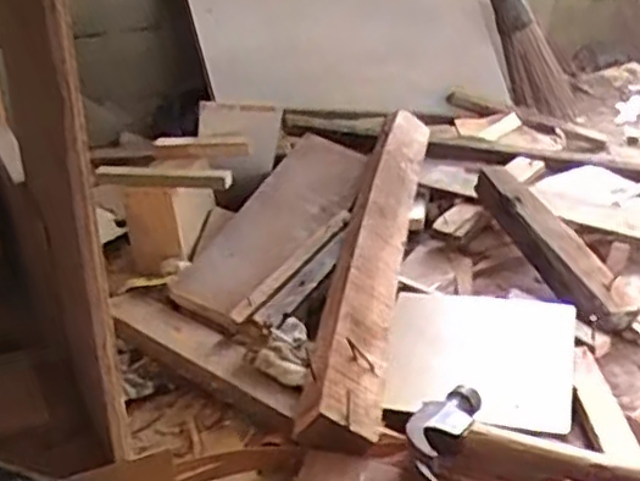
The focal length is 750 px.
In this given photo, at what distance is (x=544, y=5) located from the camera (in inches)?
70.76

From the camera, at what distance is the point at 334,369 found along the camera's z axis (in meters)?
0.684

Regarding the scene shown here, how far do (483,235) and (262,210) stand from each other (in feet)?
1.030

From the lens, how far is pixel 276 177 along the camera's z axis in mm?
1026

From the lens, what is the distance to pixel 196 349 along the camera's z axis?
782mm

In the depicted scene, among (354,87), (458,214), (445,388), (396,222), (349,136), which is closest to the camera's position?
(445,388)

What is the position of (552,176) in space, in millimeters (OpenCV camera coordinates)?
(366, -101, 1197)

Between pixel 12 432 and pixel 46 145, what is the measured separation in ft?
1.042

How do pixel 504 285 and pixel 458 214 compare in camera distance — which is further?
pixel 458 214

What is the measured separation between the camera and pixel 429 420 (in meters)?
0.659

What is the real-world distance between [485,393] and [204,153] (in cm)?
45.0

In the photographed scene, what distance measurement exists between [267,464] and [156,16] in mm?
920

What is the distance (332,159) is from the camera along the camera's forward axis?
1105 mm

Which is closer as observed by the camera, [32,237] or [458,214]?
[32,237]

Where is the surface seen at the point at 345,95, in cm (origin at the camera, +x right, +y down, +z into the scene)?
(4.8, -27.0, 141.0)

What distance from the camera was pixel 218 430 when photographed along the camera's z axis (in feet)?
2.329

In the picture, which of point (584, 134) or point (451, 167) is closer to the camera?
point (451, 167)

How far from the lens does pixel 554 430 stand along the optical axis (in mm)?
698

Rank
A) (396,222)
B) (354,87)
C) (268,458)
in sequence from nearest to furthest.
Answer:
(268,458), (396,222), (354,87)

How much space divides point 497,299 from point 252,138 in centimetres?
36.2

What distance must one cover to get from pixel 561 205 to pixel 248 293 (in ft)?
1.807

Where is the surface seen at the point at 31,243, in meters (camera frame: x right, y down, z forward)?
(-0.318, 0.003, 0.817)

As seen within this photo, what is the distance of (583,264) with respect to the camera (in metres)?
0.945
